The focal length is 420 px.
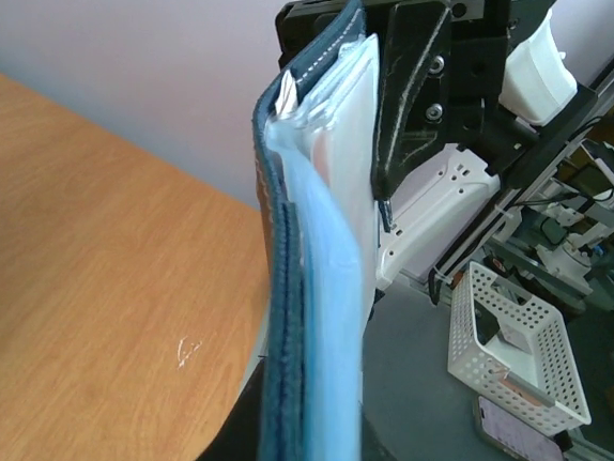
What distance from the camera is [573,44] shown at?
2.102 feet

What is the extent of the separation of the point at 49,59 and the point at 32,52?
0.033 meters

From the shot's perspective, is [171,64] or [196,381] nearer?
[196,381]

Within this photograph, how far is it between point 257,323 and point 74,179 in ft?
1.150

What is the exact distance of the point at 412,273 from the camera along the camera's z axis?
0.894m

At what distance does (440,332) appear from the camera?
78.6 centimetres

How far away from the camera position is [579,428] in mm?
727

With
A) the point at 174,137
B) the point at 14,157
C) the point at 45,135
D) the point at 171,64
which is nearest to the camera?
the point at 14,157

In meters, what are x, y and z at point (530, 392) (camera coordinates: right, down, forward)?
(0.343, 0.248, 0.647)

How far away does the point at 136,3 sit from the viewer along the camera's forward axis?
2.247ft

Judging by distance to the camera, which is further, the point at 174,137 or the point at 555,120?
the point at 174,137

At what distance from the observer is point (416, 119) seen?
7.07 inches

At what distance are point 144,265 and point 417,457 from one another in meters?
0.437

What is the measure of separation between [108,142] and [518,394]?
2.627ft

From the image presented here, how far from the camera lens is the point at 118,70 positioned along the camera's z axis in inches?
29.18

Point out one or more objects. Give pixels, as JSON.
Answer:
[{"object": "white mesh basket", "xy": [512, 343]}]

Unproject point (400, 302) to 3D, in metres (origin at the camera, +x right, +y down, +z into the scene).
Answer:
(0.176, 0.135, 0.794)

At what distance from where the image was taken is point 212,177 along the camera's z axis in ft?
2.697
